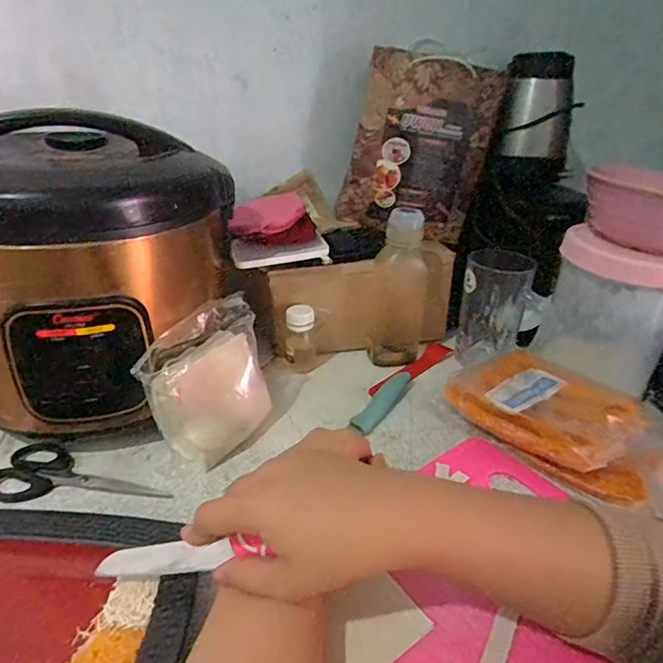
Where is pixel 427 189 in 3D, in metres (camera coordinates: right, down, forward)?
(0.119, -0.175, 0.606)

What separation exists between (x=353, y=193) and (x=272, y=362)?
23.3 centimetres

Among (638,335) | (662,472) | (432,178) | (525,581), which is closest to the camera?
(525,581)

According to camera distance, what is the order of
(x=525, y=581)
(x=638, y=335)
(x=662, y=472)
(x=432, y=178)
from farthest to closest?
1. (x=432, y=178)
2. (x=638, y=335)
3. (x=662, y=472)
4. (x=525, y=581)

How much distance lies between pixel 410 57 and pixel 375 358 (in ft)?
1.16

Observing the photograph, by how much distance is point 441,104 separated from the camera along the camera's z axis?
0.56 m

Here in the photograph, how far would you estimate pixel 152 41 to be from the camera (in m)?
0.56

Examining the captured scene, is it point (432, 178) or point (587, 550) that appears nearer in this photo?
point (587, 550)

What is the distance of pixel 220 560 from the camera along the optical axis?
0.30 m

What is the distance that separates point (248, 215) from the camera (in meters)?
0.54

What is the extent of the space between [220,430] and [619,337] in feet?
1.38

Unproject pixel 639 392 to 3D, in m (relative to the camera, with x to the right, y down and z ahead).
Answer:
(0.345, 0.069, 0.552)

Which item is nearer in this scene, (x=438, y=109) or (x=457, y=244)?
(x=438, y=109)

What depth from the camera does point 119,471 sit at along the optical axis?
0.44 metres

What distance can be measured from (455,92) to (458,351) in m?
0.30

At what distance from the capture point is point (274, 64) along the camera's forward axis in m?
0.60

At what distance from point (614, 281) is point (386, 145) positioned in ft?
0.95

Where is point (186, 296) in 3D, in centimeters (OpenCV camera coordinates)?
(-13.6, -3.3, 46.2)

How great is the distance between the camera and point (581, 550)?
0.27m

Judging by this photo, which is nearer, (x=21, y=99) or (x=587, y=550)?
(x=587, y=550)

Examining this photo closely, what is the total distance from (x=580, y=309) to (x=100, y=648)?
512mm

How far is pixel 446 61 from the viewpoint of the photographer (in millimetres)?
563

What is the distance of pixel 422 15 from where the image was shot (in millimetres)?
612
